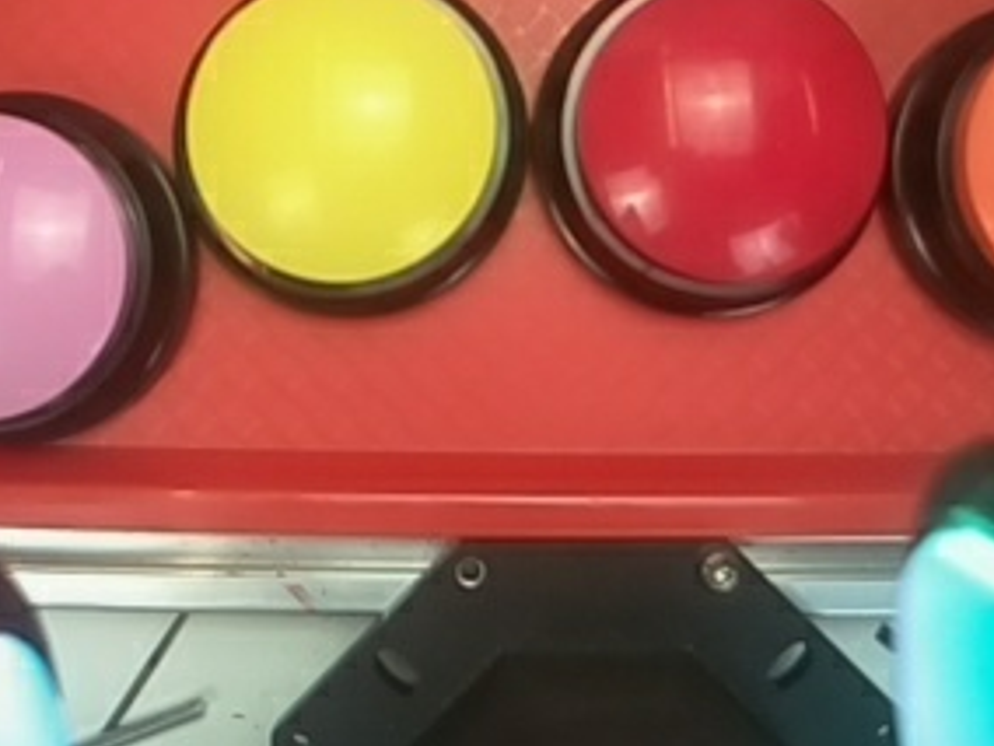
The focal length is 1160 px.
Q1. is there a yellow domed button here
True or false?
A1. True.

